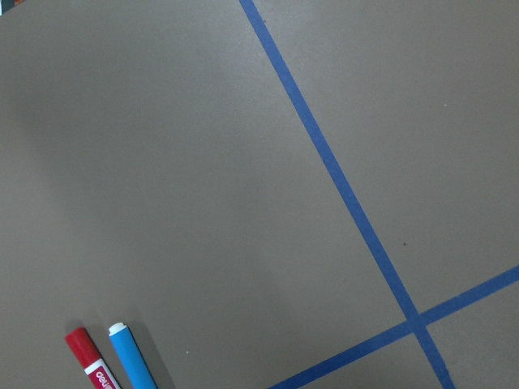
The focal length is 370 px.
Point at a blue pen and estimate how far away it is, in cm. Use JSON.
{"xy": [122, 338], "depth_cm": 29.9}
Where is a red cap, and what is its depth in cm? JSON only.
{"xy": [79, 342], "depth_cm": 30.4}
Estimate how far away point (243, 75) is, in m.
0.316
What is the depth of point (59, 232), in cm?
32.2
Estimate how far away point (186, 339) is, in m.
0.304
